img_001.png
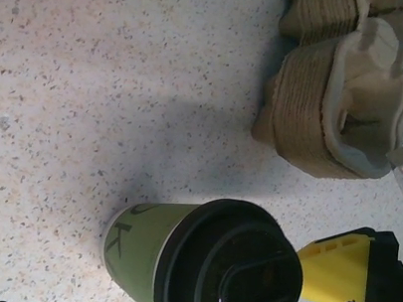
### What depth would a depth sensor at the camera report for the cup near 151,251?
approximately 20.0 cm

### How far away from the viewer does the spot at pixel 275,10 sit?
approximately 38.9 cm

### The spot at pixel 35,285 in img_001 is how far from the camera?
approximately 24.4 cm

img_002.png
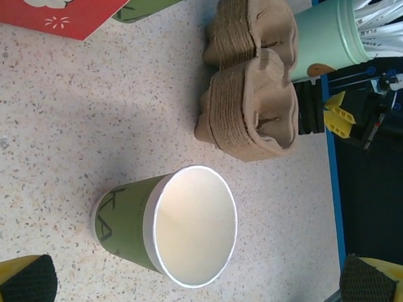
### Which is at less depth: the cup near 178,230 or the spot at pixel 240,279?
the cup near 178,230

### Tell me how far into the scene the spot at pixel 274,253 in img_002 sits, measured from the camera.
approximately 50.2 cm

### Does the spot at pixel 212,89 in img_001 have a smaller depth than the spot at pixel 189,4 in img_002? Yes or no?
yes

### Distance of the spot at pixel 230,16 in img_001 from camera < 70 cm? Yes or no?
yes

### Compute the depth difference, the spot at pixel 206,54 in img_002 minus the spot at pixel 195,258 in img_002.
approximately 16.5 cm

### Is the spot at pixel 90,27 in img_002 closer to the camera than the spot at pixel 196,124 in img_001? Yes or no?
yes

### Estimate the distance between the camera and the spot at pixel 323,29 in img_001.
approximately 33.4 cm

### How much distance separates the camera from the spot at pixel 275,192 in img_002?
approximately 52.9 cm

